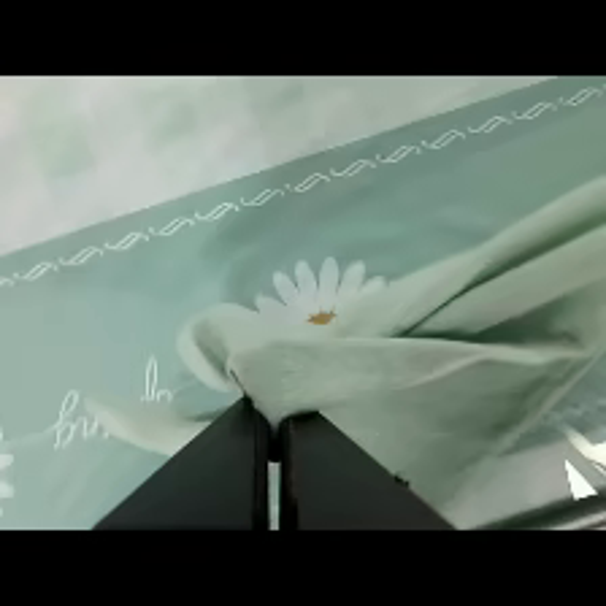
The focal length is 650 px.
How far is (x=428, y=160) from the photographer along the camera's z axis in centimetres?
47.8

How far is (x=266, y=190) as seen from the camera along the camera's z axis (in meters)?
0.48

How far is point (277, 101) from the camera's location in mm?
471

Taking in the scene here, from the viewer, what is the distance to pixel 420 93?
474mm

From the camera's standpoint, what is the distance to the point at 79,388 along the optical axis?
487 mm

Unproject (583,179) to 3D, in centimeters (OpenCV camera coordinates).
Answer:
(22.3, -9.9, 48.3)

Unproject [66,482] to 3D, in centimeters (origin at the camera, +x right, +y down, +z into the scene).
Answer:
(-16.5, 13.0, 49.6)

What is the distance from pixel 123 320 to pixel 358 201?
19.5cm

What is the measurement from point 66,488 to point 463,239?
35.5cm

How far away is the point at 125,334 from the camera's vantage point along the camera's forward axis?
19.02 inches

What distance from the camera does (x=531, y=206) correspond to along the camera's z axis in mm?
483

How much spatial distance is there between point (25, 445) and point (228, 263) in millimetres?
207

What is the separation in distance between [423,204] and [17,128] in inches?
11.74

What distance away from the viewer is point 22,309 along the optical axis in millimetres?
478

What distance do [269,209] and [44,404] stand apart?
0.731 feet

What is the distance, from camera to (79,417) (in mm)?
491

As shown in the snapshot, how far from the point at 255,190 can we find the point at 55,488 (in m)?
0.27

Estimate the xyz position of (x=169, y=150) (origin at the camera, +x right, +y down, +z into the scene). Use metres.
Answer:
(-0.082, -0.118, 0.471)
